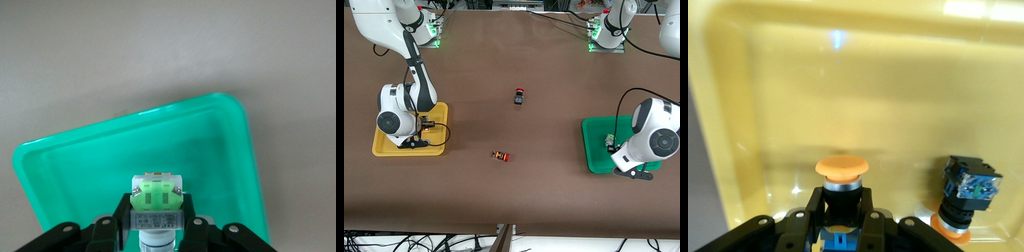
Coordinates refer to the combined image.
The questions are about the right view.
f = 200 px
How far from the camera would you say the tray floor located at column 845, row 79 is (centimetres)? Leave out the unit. 15.4
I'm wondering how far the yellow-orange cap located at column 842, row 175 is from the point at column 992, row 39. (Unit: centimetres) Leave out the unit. 14.6
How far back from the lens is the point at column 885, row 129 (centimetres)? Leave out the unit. 17.4
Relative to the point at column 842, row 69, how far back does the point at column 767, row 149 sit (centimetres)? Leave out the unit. 2.4
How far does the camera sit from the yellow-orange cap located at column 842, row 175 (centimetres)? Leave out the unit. 14.6
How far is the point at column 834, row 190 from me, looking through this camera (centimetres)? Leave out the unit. 14.6
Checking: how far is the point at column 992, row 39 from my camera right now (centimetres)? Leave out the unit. 14.6
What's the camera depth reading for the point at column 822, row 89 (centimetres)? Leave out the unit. 15.6
